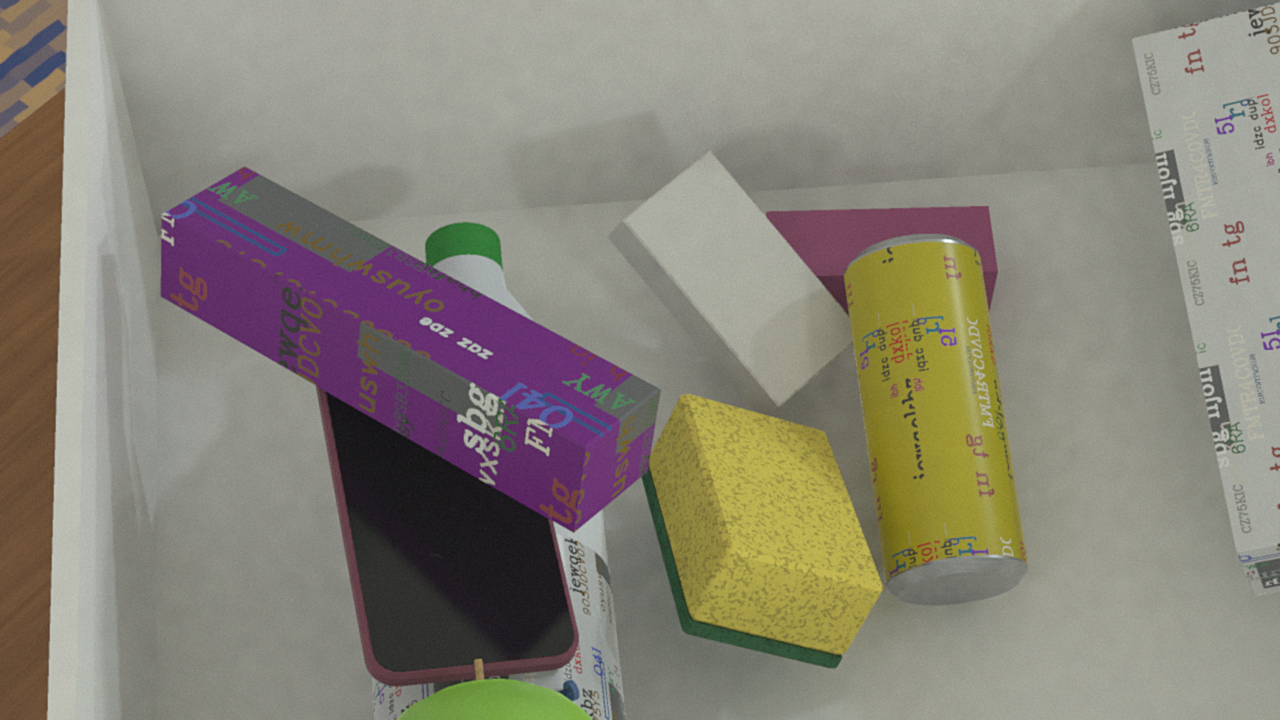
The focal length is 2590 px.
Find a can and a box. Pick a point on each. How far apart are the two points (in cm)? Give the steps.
Can: at (934, 421), depth: about 95.7 cm
Box: at (734, 284), depth: about 100.5 cm
Difference across the image: about 8.9 cm
Depth difference = 100.5 - 95.7 = 4.8 cm
Straight-line distance = sqrt(difference across the image^2 + depth difference^2) = sqrt(8.9^2 + 4.8^2) = 10.1 cm
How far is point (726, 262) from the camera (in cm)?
100.7
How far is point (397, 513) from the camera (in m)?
0.890
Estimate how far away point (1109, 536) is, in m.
1.007
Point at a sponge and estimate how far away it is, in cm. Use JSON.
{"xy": [758, 533], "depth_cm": 91.0}
